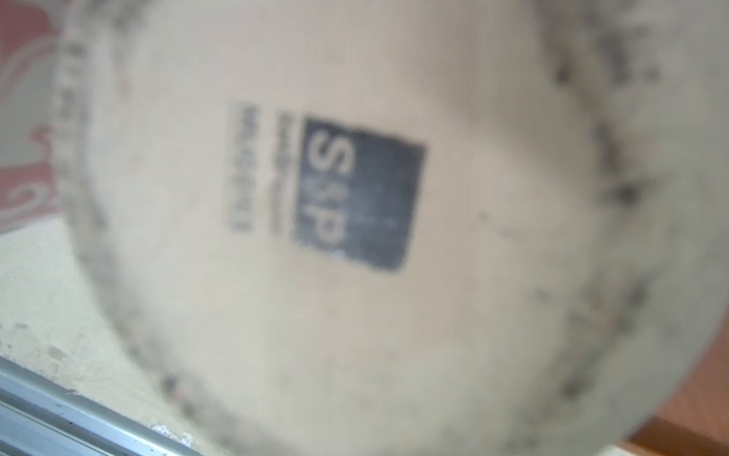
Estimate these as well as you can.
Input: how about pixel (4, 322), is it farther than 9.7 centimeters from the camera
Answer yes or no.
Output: Yes.
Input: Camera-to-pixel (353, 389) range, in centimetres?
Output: 3.8 centimeters.
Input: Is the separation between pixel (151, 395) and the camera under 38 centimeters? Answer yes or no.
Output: Yes.
